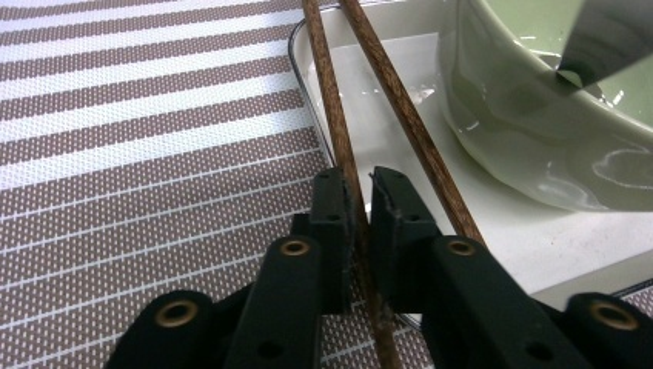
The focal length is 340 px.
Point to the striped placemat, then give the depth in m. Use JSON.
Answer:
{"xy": [140, 154], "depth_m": 0.133}

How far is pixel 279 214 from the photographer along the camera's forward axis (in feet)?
0.412

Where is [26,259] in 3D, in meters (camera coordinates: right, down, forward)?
(-0.100, 0.025, 0.111)

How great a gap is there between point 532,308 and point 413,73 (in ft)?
0.438

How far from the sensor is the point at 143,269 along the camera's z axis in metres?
0.112

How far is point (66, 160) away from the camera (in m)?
0.129

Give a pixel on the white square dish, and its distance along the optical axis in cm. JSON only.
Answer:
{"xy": [541, 237], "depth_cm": 12.7}

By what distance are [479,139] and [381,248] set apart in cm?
5.6

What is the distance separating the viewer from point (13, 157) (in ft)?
0.419

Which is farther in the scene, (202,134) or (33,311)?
(202,134)

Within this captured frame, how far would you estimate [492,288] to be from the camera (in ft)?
0.195

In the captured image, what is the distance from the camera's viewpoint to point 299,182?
0.133 m

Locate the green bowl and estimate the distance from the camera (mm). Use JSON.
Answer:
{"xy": [541, 146], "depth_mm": 91}

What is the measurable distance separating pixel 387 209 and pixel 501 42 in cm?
4.9

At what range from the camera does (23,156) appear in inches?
5.06

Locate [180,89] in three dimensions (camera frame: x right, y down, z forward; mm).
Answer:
(-66, -43, 150)

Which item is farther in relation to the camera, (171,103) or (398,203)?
(171,103)

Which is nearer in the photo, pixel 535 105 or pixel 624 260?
pixel 535 105

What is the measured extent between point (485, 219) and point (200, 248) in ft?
0.350

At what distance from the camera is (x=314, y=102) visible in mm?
147
